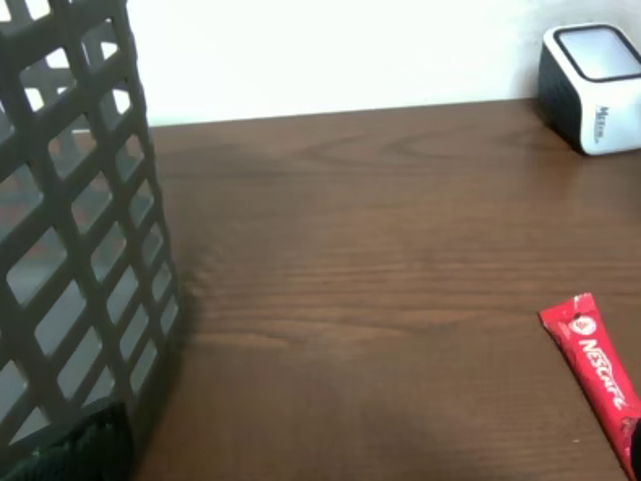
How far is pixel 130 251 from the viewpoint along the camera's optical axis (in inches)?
9.46

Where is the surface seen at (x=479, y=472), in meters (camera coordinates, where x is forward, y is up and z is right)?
(0.246, -0.112, 0.077)

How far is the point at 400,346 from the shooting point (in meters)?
0.316

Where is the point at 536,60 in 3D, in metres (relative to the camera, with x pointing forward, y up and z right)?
(0.558, 0.198, 0.238)

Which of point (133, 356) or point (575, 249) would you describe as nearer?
point (133, 356)

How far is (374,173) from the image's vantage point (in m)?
0.483

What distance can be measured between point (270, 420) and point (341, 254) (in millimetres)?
144

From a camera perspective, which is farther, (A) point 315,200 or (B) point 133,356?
(A) point 315,200

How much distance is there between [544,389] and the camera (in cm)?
27.9

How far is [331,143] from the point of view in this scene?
53.6 centimetres

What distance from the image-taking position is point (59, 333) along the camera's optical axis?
199mm

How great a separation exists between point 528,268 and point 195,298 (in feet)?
0.759

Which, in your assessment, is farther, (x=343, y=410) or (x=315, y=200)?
(x=315, y=200)

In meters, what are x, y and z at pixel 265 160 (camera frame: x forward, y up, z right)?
(0.522, 0.078, -0.052)

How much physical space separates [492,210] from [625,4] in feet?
1.001

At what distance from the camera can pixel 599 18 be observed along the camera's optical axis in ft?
1.733

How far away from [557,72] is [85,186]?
0.427m

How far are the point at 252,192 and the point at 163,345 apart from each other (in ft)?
0.700

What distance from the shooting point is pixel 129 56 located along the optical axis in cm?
22.9

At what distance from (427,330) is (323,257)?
0.103 m

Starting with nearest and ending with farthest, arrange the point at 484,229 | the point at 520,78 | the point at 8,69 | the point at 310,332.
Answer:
the point at 8,69, the point at 310,332, the point at 484,229, the point at 520,78

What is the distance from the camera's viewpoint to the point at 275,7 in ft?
1.756

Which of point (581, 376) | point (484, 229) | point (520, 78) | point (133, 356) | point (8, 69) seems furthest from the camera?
point (520, 78)
